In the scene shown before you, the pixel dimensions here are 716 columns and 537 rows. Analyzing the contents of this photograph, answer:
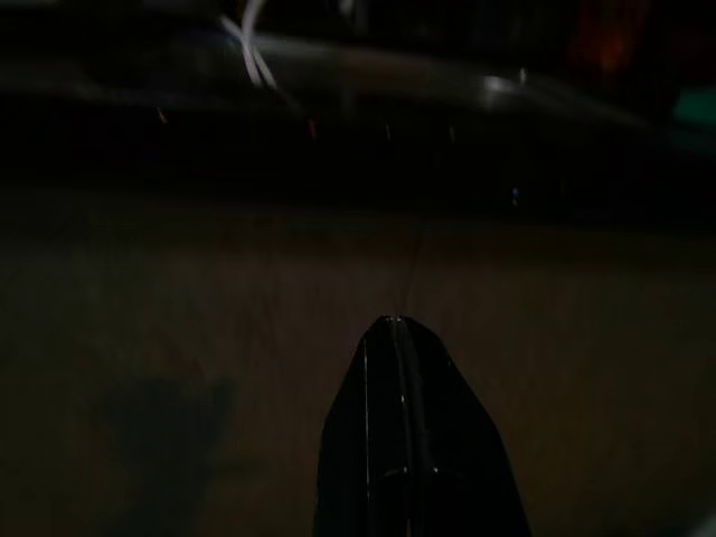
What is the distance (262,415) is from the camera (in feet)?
1.32

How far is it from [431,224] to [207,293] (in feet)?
0.55

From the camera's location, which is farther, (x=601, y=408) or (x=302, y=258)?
(x=601, y=408)

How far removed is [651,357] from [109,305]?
0.48m

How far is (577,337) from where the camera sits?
40.1 cm

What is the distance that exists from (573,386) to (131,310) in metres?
0.40

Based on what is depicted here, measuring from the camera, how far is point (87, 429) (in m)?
0.39

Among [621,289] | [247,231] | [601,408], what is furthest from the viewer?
[601,408]

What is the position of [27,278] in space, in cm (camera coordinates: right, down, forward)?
(-22.1, 1.4, 30.3)

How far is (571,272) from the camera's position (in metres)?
0.36

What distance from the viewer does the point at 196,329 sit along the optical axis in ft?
1.13

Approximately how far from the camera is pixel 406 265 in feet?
1.10

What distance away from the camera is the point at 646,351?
1.390 ft

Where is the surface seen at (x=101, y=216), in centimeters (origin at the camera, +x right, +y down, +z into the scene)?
(-16.1, -2.6, 28.4)

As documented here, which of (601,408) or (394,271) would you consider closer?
(394,271)

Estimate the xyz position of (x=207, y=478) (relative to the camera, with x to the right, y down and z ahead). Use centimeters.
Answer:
(-14.6, 22.0, 44.2)

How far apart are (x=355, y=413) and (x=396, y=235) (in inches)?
9.66

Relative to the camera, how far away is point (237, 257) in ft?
1.03

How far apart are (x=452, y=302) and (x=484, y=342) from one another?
0.06 metres

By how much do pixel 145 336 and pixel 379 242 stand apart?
19.2cm

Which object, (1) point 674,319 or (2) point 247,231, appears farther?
(1) point 674,319

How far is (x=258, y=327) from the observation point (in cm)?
34.9

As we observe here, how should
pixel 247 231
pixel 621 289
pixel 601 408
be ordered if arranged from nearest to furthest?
pixel 247 231 → pixel 621 289 → pixel 601 408
